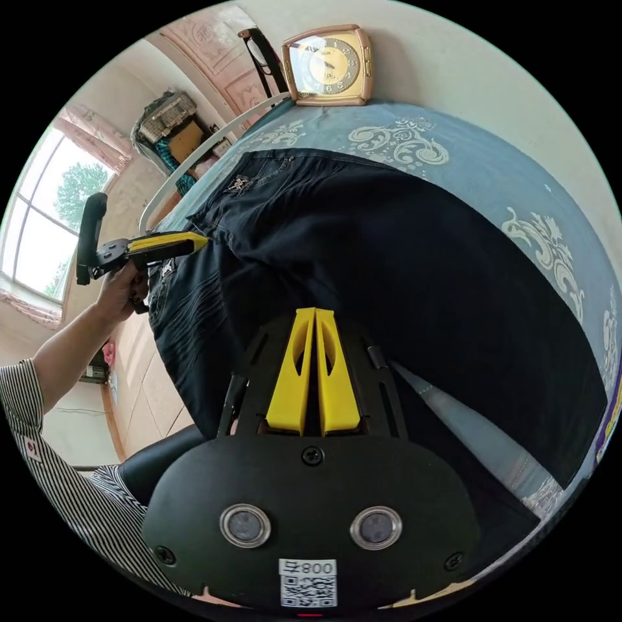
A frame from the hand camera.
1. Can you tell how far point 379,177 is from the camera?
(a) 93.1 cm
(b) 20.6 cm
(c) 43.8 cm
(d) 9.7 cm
b
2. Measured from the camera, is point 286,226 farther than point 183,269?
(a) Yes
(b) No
b
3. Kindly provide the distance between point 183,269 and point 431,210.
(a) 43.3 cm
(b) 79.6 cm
a
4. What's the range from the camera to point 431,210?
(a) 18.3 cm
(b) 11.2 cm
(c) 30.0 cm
a
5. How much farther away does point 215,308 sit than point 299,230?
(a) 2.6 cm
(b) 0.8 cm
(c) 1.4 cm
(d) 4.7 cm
d
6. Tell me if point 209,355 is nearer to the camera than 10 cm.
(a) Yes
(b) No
b
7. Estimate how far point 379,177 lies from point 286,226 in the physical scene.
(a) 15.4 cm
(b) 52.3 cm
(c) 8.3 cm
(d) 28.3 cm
a
